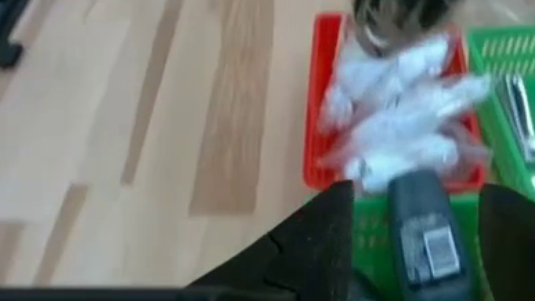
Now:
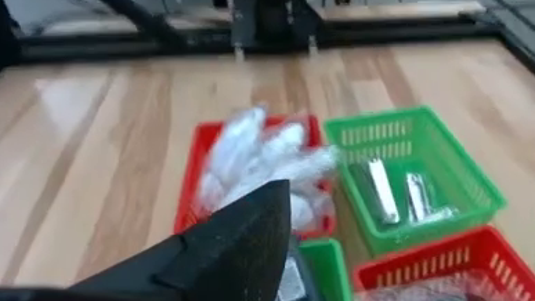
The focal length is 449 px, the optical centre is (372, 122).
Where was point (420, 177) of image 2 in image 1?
out of view
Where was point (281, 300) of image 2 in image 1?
[432, 272]
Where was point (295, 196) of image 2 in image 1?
[441, 136]
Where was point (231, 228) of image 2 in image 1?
on the gripper
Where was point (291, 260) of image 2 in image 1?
[442, 223]
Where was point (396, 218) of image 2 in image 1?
out of view
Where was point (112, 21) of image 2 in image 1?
out of view
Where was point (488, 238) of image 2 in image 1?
out of view
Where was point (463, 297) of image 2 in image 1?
out of view
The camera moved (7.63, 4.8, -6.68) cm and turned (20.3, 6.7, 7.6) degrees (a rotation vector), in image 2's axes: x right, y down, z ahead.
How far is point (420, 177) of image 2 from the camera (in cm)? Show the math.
Match in image 1: out of view, so can't triangulate
Depth ≈ 43.7 cm
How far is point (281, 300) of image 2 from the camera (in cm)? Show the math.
Match in image 1: (432, 272)
Lens distortion: small
With the camera's turn undone = (432, 272) rotated by (-20.3, -6.7, -7.6) degrees = (421, 470)
Parallax in y = 470 − 300 = 170 px
Pixels from centre = 470 − 122 = 348 px
Depth = (focal length × move down − pixels from centre × move ahead) / parallax = (449 × 4.8 − 348 × (-6.68)) / 170 = (2155.2 − (-2324.64)) / 170 = 4479.84 / 170 = 26.4 cm
